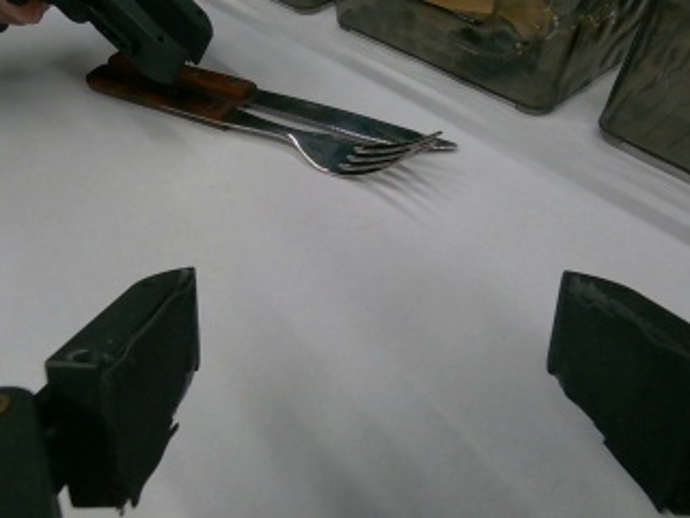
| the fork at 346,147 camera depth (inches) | 8 |
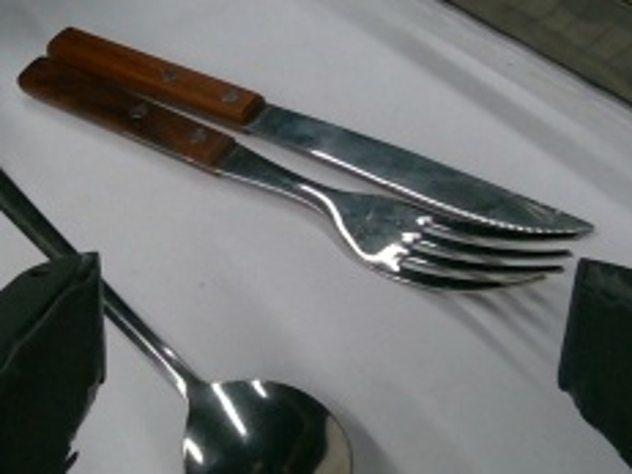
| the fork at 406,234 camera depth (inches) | 7 |
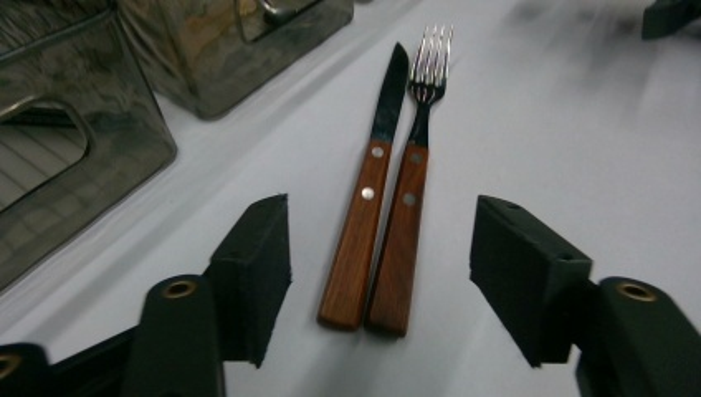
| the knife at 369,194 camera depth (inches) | 7 |
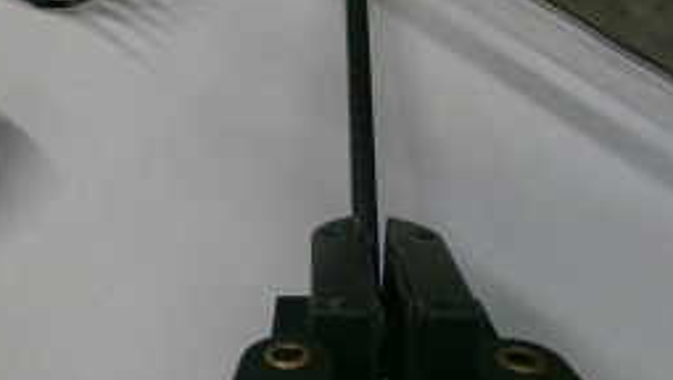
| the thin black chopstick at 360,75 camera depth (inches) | 6 |
